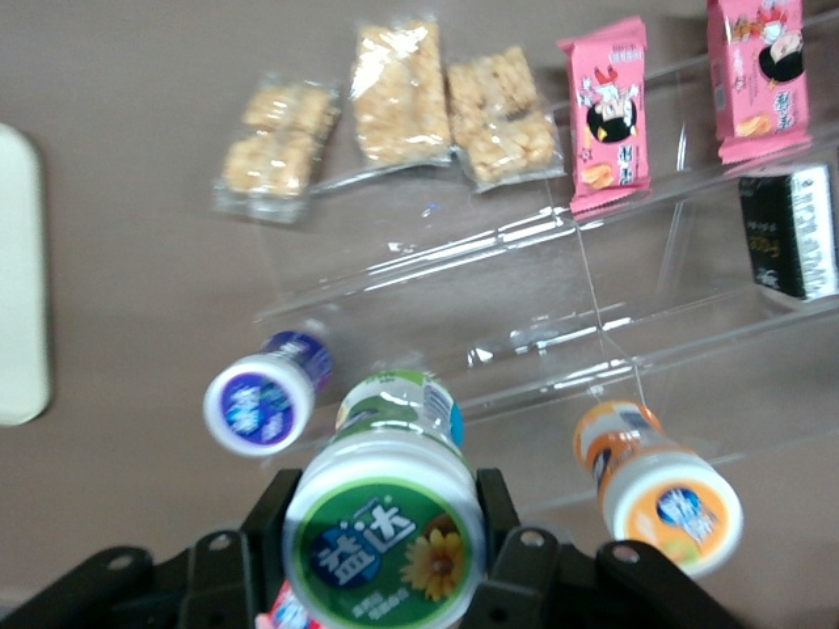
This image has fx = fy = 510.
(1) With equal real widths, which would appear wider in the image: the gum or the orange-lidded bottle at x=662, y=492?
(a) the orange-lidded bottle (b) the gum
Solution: (b) the gum
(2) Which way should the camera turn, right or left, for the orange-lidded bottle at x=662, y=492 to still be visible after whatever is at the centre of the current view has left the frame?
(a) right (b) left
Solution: (a) right
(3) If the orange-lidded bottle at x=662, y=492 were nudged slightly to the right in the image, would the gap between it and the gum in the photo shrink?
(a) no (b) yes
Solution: (a) no
